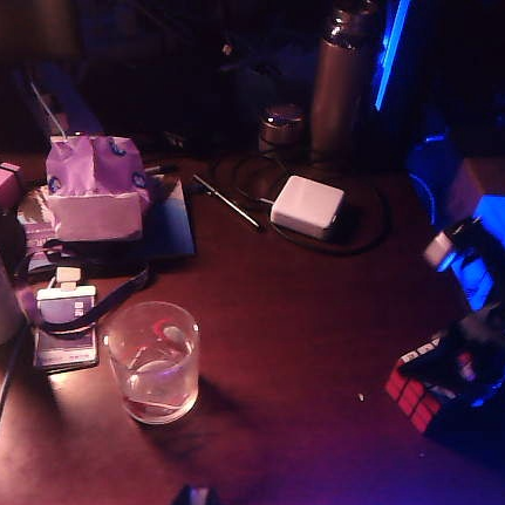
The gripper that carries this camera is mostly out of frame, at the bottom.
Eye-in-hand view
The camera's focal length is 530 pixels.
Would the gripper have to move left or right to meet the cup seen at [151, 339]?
Left.
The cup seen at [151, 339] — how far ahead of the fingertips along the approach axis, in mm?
356 millimetres.
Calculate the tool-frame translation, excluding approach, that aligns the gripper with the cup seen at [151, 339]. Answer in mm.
88 millimetres left, 217 millimetres down.
